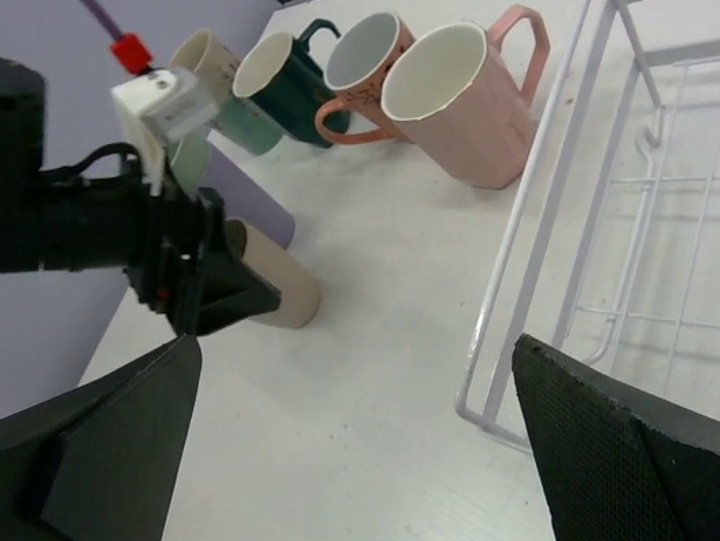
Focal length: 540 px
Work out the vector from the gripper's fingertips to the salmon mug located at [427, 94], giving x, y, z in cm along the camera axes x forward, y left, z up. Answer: (25.6, -5.3, 15.3)
